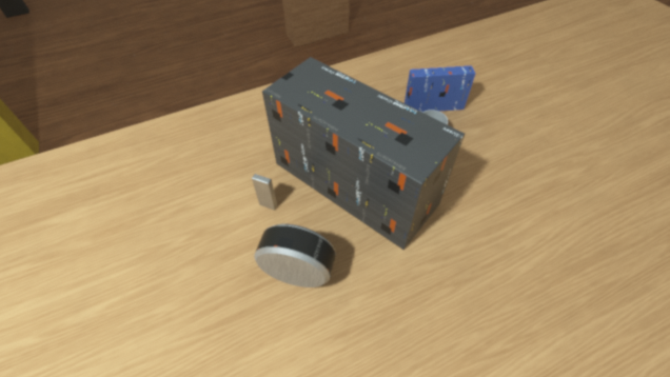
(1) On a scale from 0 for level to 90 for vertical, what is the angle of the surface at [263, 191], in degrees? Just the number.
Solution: 90
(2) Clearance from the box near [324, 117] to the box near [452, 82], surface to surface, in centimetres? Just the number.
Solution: 12.1
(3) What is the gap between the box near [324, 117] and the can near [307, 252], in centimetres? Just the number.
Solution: 7.0
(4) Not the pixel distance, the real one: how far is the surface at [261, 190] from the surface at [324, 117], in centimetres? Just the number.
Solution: 12.9
